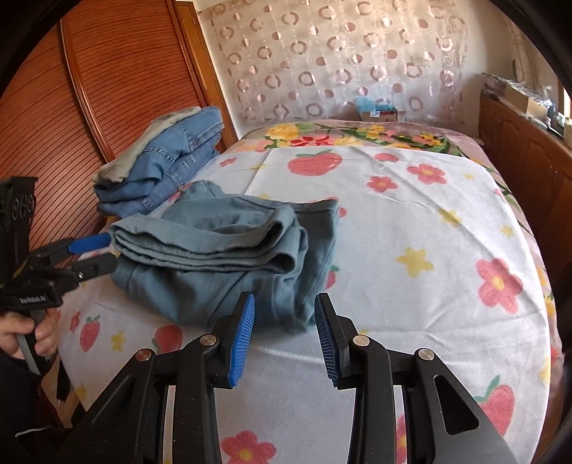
Work out how far the spot at [171, 367] is from the camera's viewpoint. (Unit: inches) Just the number.
2.6
quick q: the spot at [383, 191] farther from cam than the spot at [158, 200]? Yes or no?
no
What is the distance between the camera and the spot at [455, 129]? (Unit: inches) Just the number.
50.5
What distance separates the spot at [158, 200] from the spot at [171, 321]? (Unit: inches) Just the number.
9.4
In this picture, how far from the camera is the spot at [171, 321]? (Unit: inches) Just the number.
6.6
camera to the spot at [107, 336] distance pls
(Unit: inches) Just the number.
6.7
